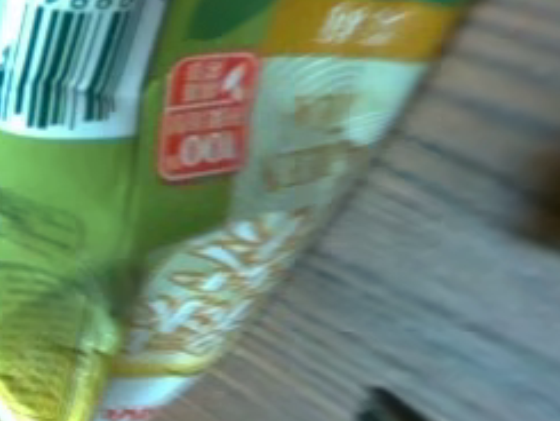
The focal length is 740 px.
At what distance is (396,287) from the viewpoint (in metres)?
0.13

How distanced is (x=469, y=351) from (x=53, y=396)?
6.5 centimetres

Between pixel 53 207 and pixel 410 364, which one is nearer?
pixel 53 207

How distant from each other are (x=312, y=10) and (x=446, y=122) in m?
0.04

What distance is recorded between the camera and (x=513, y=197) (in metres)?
0.11

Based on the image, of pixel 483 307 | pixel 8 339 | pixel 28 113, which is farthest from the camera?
pixel 483 307

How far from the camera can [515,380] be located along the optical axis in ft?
0.41

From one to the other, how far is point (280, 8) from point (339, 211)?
56mm

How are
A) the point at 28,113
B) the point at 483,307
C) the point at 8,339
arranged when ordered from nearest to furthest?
1. the point at 28,113
2. the point at 8,339
3. the point at 483,307

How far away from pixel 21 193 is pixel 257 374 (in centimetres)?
8.7

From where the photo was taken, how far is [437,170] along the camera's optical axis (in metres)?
0.12

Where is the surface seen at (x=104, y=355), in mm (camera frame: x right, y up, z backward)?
(-24, -20, -99)

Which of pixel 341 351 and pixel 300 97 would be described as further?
pixel 341 351

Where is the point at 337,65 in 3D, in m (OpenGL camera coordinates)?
(0.006, 0.017, -0.088)

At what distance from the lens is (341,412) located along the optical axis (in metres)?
0.15

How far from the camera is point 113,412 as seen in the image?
0.370 feet

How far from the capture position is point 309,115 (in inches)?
3.63

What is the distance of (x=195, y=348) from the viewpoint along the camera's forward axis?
11.6 cm

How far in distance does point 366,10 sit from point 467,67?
0.03 metres

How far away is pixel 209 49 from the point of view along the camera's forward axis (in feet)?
0.24

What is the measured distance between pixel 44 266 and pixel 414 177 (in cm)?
5.9

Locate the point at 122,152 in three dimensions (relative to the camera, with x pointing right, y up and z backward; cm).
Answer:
(-1.7, 0.6, -7.6)

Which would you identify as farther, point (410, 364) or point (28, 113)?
point (410, 364)
